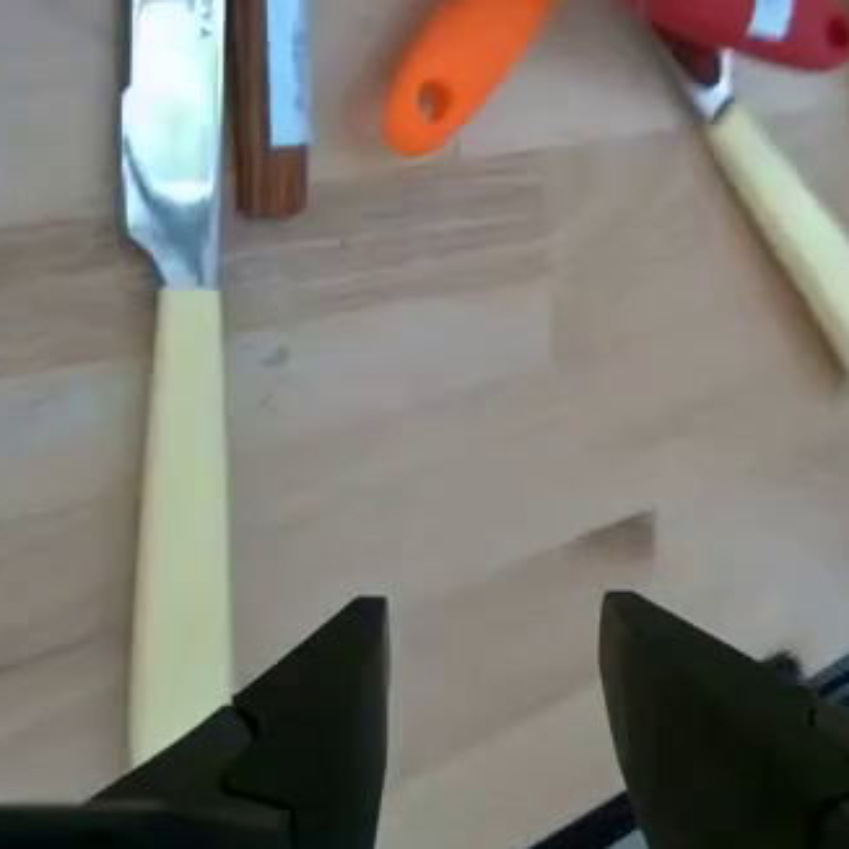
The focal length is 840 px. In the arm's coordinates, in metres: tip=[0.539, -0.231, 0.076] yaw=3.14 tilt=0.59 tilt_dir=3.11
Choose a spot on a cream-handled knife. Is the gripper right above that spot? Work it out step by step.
Cream-handled knife: pixel (183, 442)
Spot straight below the gripper: (265, 470)
Error right in the image ≈ -0.015 m
Error up in the image ≈ 0.009 m
Image right, in the arm's axes = (cos(yaw), sin(yaw)) = (cos(3.14), sin(3.14)) = (-1.000, 0.002)
Image up, in the arm's axes = (-sin(yaw), cos(yaw)) = (-0.002, -1.000)
Move = error right × image right + error up × image up = -0.015 × (-1.000, 0.002) + 0.009 × (-0.002, -1.000) = (0.015, -0.009) m
New position = tip + move = (0.539, -0.231) + (0.015, -0.009) = (0.554, -0.240) m
Distance to move = √(0.015² + (-0.009)²) = 0.017 m
Lined up (within 0.02 m)? 0.017 < 0.02, so yes
